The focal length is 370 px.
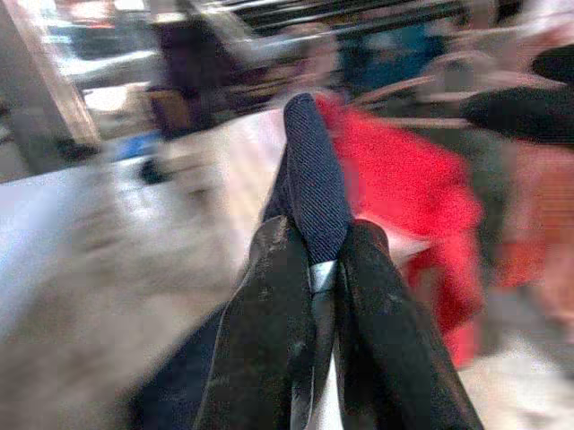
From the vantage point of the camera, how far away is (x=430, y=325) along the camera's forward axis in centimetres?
6.1

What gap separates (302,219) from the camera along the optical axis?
0.268 feet

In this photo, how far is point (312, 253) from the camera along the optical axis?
7.9 centimetres

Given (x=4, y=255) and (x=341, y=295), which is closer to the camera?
(x=341, y=295)

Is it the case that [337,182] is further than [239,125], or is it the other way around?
[239,125]

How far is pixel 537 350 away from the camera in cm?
88.2

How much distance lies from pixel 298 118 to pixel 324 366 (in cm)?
5.6

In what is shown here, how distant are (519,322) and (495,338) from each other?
8.4 cm

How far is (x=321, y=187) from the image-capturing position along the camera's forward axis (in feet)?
0.270

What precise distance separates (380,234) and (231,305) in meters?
0.039

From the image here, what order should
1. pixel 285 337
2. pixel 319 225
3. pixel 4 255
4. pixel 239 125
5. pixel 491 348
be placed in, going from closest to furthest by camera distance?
pixel 285 337
pixel 319 225
pixel 4 255
pixel 239 125
pixel 491 348

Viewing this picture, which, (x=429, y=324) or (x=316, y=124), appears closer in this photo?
(x=429, y=324)

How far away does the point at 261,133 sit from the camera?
541 mm

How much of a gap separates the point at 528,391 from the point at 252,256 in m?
0.999

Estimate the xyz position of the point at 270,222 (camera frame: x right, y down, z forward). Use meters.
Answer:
(-0.005, 0.002, 0.088)

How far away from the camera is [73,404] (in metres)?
0.910

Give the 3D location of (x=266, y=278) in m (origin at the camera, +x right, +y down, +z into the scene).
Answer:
(-0.004, 0.012, 0.068)

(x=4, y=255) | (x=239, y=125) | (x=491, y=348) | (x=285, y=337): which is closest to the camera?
(x=285, y=337)

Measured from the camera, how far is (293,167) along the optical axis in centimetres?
8.7

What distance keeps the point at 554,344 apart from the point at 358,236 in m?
1.066

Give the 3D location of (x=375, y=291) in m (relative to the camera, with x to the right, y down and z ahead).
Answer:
(0.015, 0.014, 0.065)

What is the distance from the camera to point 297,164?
85 millimetres
